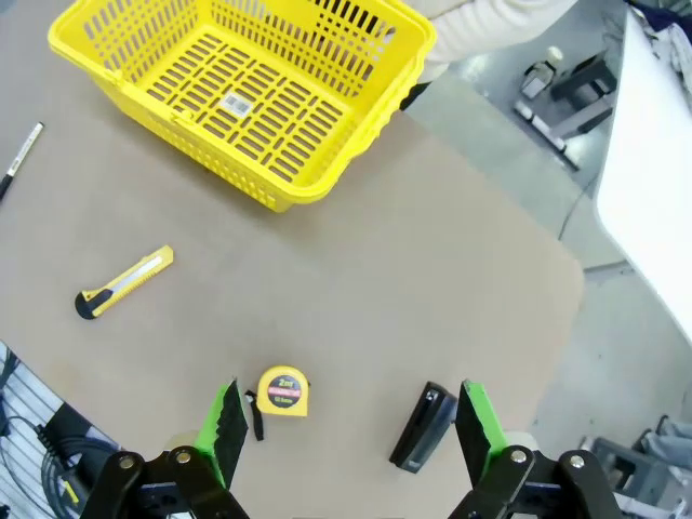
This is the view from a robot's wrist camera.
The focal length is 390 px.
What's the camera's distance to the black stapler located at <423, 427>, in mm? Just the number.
448

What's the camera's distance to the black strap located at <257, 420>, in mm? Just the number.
435

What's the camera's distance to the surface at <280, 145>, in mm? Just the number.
495

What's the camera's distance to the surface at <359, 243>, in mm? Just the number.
502

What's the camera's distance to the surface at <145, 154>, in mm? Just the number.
451

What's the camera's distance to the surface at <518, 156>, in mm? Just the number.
1728

